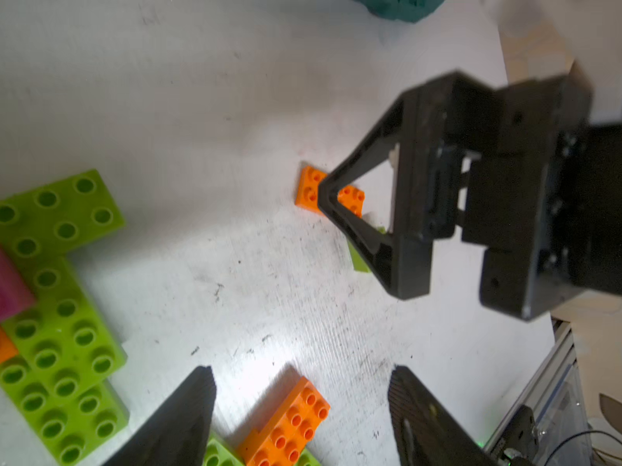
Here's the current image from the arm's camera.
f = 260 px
### Which direction and how far sideways to align the fingertips with the small green square brick at (56,217)? Use mm. Answer in JSON. Count right as positive.
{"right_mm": -120}

### What vertical offset, in the gripper frame, lies between the small green square brick at (56,217) and the gripper's approach axis? Use mm. Answer in JSON. Use signs: + is down.
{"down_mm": -37}

### What's the sideways correction so the jaws line up with the orange brick at (271,447)? Use mm. Answer in JSON. Use signs: + is right.
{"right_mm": -21}

### By how much should the gripper move forward to bring its tips level with the small green square brick at (56,217)? Use mm. Answer in JSON.
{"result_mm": 54}

### Whether the lime-green brick at (59,334) is to the gripper's right. Answer in JSON.
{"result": false}

### Advance the TCP 10 mm along its approach direction: would it remain short of the lime-green brick at (59,334)? Answer in JSON.
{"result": true}

### please estimate depth for the orange brick at (271,447)
Use mm. Answer in JSON.
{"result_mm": 179}

